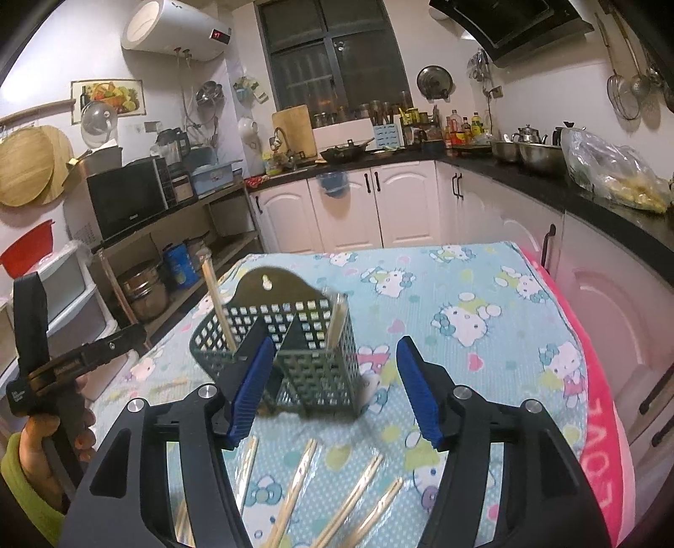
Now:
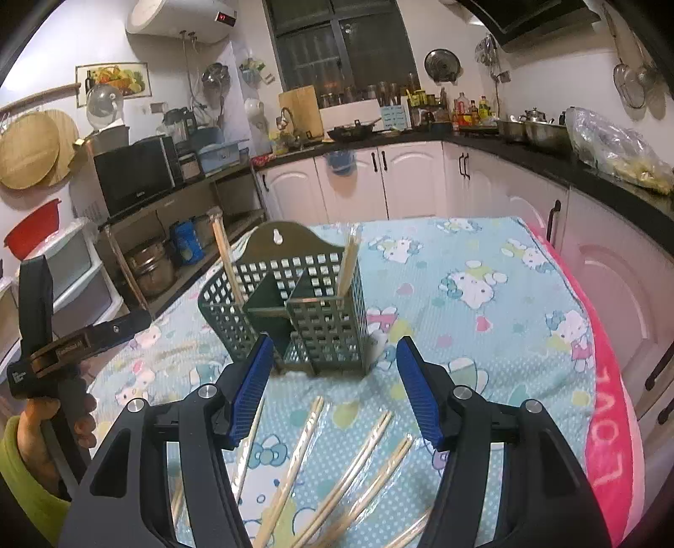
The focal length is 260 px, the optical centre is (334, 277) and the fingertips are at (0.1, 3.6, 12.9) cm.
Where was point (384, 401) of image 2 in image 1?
[376, 443]
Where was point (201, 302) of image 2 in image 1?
[193, 347]
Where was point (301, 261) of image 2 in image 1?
[291, 307]
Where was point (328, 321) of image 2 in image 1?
[319, 371]
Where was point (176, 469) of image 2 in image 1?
[178, 496]
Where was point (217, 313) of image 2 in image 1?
[209, 357]
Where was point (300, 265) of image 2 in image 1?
[291, 311]
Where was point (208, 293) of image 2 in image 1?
[199, 337]
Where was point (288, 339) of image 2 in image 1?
[279, 383]
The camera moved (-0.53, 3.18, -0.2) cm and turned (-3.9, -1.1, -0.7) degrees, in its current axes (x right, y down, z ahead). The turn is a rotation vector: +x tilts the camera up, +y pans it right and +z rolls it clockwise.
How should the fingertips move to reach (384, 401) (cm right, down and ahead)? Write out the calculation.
In image 1: (376, 443)
Lens distortion: too large to triangulate
Depth by eye ≈ 23.6 cm
Right of the camera ≈ 5.0 cm
Down from the camera ≈ 12.4 cm
Offset = (right, down, depth) - fingertips = (5.0, 12.4, 23.6) - (0.1, 3.6, 12.9) = (4.9, 8.8, 10.7) cm
Would the fingertips close on that exact spot? no
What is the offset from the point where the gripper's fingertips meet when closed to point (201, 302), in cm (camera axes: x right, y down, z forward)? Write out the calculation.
In image 1: (193, 347)
Lens distortion: too large to triangulate
Depth by eye ≈ 26.5 cm
Right of the camera ≈ -15.1 cm
Down from the camera ≈ 2.8 cm
Offset = (right, down, depth) - fingertips = (-15.1, 2.8, 26.5) - (0.1, 3.6, 12.9) = (-15.2, -0.8, 13.6) cm
Would the fingertips close on that exact spot? no
